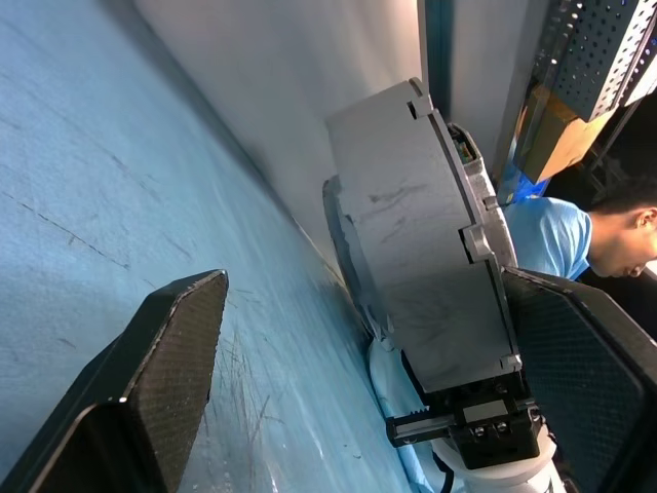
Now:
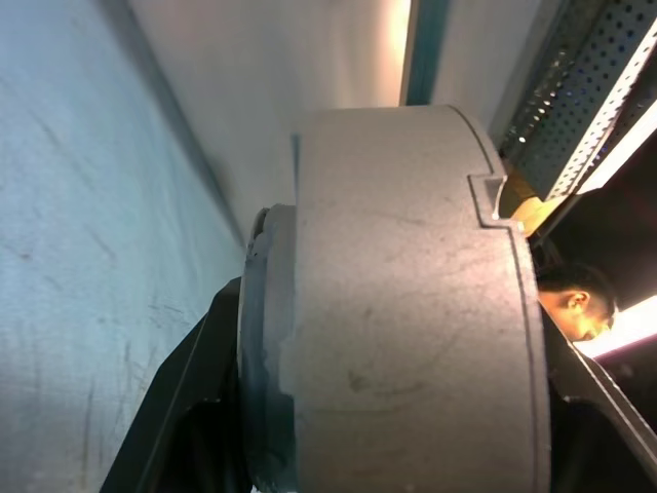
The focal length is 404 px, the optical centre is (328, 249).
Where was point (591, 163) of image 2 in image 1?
[635, 70]
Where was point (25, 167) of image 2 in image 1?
[107, 194]
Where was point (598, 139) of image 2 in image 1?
[638, 42]
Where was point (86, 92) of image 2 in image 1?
[133, 116]
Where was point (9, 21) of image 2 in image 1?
[65, 73]
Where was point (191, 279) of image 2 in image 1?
[254, 263]
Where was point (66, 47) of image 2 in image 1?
[108, 81]
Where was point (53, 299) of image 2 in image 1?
hidden
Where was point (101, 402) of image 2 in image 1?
hidden
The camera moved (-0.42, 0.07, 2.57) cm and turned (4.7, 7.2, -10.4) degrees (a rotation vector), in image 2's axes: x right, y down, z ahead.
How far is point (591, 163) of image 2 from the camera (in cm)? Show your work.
Same point in image 1: (635, 70)
Lens distortion: too large to triangulate
Depth by eye ~ 61.5 cm
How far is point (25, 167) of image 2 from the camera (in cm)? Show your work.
Same point in image 1: (107, 194)
Lens distortion: too large to triangulate
Depth by eye ~ 18.6 cm
